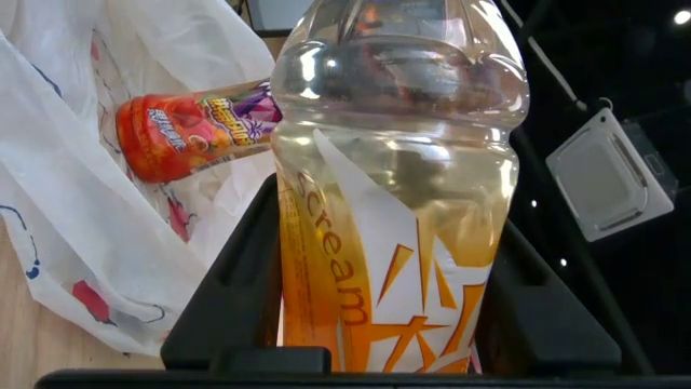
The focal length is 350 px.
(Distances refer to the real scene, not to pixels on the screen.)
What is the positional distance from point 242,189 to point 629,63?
313.1 cm

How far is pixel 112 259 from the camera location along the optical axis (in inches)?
5.43

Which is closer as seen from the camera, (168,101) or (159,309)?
(159,309)

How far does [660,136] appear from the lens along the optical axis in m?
2.330

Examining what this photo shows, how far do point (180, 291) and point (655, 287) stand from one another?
3352 mm

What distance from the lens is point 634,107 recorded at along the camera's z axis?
246.0 centimetres

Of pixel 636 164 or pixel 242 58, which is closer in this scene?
pixel 242 58

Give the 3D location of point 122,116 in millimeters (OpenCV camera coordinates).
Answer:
(-156, -55, 247)

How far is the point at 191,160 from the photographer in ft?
0.833

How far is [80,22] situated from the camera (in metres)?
0.225

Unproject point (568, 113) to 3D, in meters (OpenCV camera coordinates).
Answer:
(1.802, -0.646, 2.823)

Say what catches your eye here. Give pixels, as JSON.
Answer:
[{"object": "bag", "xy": [65, 216]}]

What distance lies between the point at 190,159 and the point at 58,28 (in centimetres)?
10.1

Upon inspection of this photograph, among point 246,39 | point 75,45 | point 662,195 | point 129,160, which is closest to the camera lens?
point 75,45

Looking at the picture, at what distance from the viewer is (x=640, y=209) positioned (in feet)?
7.514

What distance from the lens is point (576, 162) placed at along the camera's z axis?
269.2 centimetres

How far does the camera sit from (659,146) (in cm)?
233.8

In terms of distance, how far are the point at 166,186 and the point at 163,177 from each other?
4.8 centimetres
